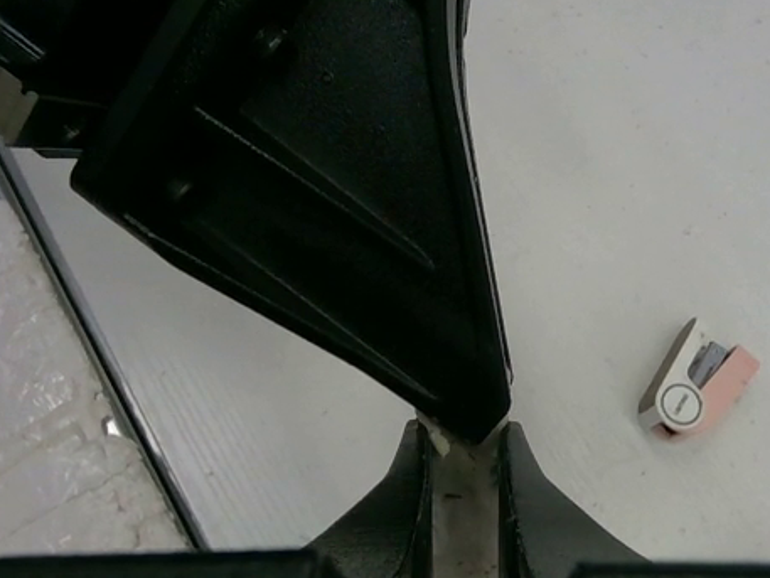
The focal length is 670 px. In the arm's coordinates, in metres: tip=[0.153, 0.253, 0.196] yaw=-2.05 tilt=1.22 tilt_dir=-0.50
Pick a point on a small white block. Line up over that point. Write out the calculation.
Small white block: at (464, 509)
Going straight down, the gripper lands at: (470, 422)
Gap right in the image ≈ -0.001 m
Gap up in the image ≈ -0.018 m
Image right, in the arm's axes = (cos(yaw), sin(yaw)) = (cos(-2.05), sin(-2.05)) = (-0.461, -0.887)
Image up, in the arm's axes = (-sin(yaw), cos(yaw)) = (0.887, -0.461)
Move = gap right × image right + gap up × image up = -0.001 × (-0.461, -0.887) + (-0.018) × (0.887, -0.461) = (-0.016, 0.009) m
Goal = tip + move = (0.153, 0.253) + (-0.016, 0.009) = (0.137, 0.262) m
Distance to move = √((-0.016)² + 0.009²) = 0.018 m
Lined up already (within 0.02 m)? 0.018 < 0.02, so yes
